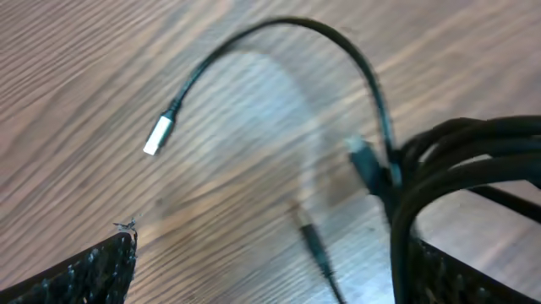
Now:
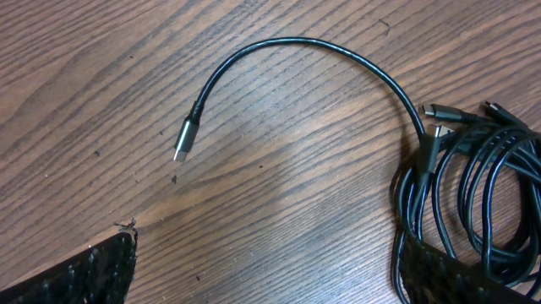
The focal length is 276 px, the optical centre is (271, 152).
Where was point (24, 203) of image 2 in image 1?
[19, 237]
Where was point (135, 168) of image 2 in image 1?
[121, 194]
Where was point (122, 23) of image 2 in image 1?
[98, 57]
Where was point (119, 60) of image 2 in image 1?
[98, 93]
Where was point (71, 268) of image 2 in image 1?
on the gripper
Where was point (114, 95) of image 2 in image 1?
[96, 127]
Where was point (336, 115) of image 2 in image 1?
[311, 124]
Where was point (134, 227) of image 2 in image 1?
hidden
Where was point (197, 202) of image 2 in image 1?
[183, 222]
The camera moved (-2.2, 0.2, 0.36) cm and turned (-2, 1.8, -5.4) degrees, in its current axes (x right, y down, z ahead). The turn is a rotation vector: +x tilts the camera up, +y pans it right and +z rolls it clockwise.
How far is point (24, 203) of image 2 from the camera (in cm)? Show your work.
In image 1: (19, 237)
Lens distortion: small
With the camera's turn undone = (19, 237) rotated by (2, -1.8, 5.4) degrees = (-2, 204)
Disparity in x = -2 - 24 = -26 px
Pixels from centre = -2 - 271 = -273 px
Depth = (focal length * move right - pixels from centre * move ahead) / disparity = (276 * (-2.2) - (-273) * 0.36) / (-26) = (-607.2 - (-98.28)) / (-26) = -508.92 / (-26) = 19.6 cm
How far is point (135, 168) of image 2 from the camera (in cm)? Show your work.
In image 1: (121, 194)
Lens distortion: small
With the camera's turn undone = (121, 194) rotated by (2, -1.8, 5.4) degrees = (107, 170)
Disparity in x = 107 - 135 = -28 px
Pixels from centre = 107 - 271 = -164 px
Depth = (focal length * move right - pixels from centre * move ahead) / disparity = (276 * (-2.2) - (-164) * 0.36) / (-28) = (-607.2 - (-59.04)) / (-28) = -548.16 / (-28) = 19.6 cm
